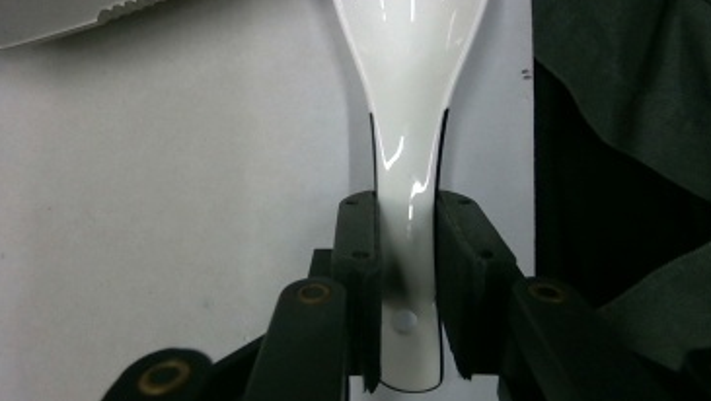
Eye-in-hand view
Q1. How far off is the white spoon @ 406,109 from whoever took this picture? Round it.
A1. Approximately 9cm.

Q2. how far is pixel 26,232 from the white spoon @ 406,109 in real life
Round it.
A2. Approximately 11cm.

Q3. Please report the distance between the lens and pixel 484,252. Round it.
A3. Approximately 7cm.

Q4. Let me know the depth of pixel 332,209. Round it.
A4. Approximately 12cm.

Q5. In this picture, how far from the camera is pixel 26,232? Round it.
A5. Approximately 12cm.

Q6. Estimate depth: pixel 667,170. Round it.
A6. Approximately 16cm.

